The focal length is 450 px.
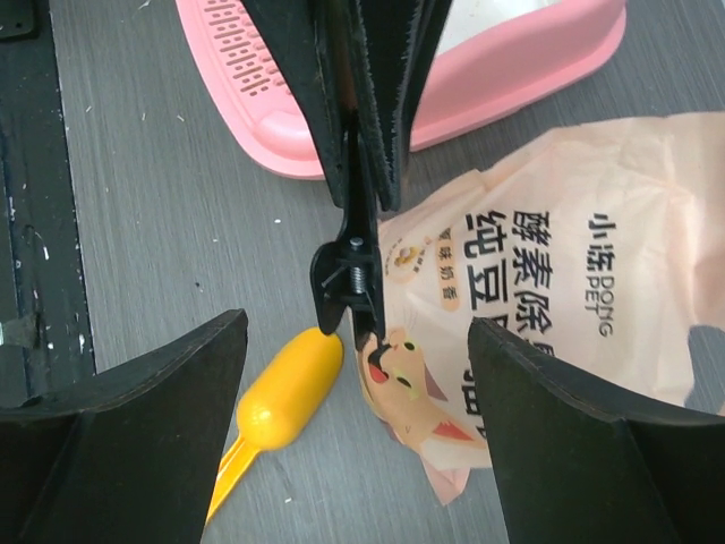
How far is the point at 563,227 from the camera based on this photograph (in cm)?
25.7

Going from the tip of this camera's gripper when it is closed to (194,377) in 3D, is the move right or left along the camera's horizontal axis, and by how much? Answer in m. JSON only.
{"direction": "left", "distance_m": 0.038}

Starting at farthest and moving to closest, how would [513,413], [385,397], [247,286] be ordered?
[247,286], [385,397], [513,413]

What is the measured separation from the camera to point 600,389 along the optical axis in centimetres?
8.5

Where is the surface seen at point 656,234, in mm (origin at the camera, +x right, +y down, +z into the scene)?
(157, -20, 236)

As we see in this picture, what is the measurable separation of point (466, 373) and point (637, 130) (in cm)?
16.5

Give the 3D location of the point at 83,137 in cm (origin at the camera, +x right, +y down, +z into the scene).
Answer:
(-28.2, -13.5, 44.1)

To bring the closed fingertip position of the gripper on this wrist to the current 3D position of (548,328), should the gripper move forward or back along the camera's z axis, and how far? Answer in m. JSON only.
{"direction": "forward", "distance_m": 0.085}

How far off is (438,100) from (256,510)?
0.38 m

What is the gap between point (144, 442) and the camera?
8.2 centimetres

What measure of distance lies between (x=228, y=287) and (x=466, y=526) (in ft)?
1.00

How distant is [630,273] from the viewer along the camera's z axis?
23.8 centimetres

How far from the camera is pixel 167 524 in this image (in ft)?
0.30

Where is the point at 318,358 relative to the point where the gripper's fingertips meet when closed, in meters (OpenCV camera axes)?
(-0.037, 0.059, 0.242)

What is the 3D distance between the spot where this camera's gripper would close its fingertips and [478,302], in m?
0.13

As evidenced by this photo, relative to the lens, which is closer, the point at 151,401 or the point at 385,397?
the point at 151,401

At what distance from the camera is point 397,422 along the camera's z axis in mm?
296

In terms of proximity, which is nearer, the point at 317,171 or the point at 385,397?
the point at 385,397

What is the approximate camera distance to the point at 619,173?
247mm

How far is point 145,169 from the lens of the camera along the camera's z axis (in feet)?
1.43

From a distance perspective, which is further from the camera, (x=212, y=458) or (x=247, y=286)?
(x=247, y=286)

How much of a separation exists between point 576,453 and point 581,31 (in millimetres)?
356

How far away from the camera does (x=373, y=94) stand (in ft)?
0.39

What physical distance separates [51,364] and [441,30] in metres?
0.45

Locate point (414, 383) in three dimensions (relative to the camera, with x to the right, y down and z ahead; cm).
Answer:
(3.1, 7.0, 27.7)

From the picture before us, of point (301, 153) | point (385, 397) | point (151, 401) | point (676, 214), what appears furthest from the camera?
point (301, 153)
